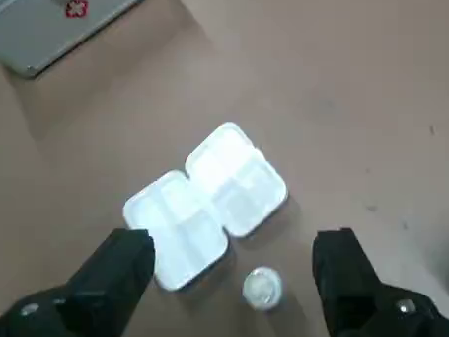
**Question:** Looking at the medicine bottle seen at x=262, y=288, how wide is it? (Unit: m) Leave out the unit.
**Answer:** 0.034

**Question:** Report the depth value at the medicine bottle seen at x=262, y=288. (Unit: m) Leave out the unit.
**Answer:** 0.322

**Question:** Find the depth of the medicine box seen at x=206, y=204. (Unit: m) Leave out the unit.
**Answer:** 0.399

